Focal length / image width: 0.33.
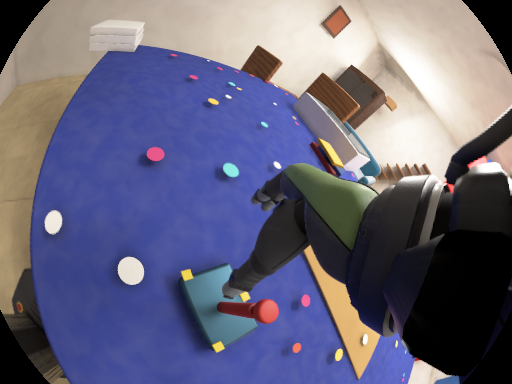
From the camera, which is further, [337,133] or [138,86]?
[337,133]

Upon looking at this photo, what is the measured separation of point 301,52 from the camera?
2140mm

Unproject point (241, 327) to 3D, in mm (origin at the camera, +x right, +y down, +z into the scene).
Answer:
(-24, 228, 222)

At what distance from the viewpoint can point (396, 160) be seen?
313.6cm

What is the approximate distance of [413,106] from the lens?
2504mm

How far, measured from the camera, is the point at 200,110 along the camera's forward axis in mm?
520

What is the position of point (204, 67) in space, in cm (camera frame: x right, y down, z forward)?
(-30.1, -72.8, 77.5)

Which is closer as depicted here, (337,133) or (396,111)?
(337,133)

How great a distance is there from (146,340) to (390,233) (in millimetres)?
319

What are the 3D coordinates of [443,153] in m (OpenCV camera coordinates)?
(4.365, -0.896, 2.115)

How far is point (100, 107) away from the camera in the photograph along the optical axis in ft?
0.949

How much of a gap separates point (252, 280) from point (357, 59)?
442.2 centimetres

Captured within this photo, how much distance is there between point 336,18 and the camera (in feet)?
4.823

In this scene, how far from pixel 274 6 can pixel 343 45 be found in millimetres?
1686

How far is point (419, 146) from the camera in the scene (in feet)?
8.549

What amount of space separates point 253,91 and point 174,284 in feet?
3.427

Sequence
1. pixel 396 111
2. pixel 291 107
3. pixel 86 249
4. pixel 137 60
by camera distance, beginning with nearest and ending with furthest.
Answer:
1. pixel 86 249
2. pixel 137 60
3. pixel 291 107
4. pixel 396 111

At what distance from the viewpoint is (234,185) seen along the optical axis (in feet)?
1.402

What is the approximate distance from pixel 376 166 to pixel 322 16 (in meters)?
2.708

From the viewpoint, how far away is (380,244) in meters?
0.037

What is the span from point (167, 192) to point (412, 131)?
4859 millimetres

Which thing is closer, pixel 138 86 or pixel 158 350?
pixel 158 350

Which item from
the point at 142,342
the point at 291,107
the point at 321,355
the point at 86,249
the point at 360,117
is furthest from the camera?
the point at 360,117
